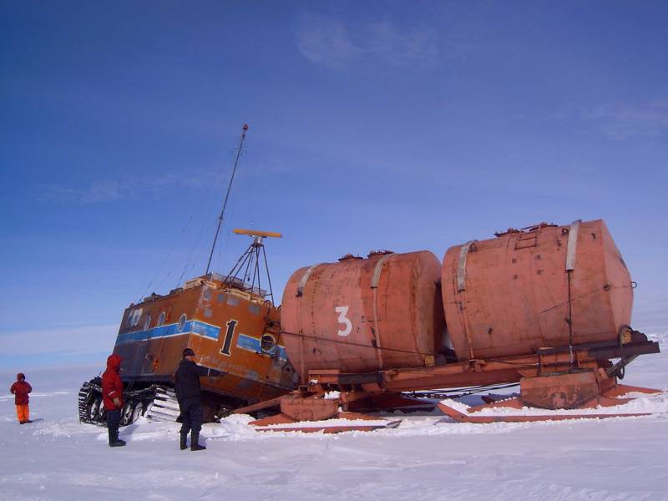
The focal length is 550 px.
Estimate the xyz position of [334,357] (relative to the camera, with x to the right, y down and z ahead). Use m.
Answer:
(0.01, 2.02, 10.27)

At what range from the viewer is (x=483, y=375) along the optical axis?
881cm

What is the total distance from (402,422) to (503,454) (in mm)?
3911

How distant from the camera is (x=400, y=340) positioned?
9.51m

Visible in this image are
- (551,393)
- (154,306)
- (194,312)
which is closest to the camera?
(551,393)

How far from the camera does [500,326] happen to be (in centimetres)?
866

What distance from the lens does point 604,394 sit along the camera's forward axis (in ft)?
26.8

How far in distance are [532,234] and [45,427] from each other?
12040 millimetres

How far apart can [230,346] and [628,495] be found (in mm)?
9668

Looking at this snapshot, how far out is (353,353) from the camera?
10.0 m

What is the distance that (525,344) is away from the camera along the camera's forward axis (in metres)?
8.57

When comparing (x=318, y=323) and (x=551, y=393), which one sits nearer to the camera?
(x=551, y=393)

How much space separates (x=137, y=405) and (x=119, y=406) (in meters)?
4.32

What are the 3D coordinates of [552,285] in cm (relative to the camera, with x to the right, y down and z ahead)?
(331, 53, 828)

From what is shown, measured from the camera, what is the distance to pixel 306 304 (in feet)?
34.8

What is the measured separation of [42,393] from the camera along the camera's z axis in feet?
128

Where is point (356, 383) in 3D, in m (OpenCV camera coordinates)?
(0.41, 2.44, 10.00)

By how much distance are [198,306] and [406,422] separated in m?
5.41

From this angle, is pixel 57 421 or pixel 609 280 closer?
pixel 609 280

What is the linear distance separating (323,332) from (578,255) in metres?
4.65

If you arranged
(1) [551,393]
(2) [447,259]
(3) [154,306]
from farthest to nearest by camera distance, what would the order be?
(3) [154,306]
(2) [447,259]
(1) [551,393]

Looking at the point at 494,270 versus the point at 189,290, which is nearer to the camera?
the point at 494,270

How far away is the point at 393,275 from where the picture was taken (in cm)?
980
